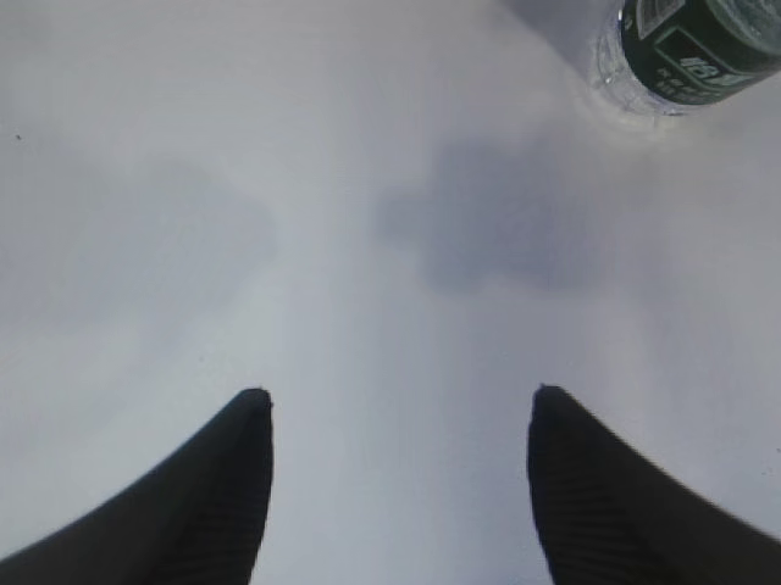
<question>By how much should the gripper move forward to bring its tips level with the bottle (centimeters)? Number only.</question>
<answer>12.8</answer>
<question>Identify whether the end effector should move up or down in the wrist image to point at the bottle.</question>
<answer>up</answer>
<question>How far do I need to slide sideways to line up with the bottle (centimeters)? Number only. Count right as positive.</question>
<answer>9.7</answer>
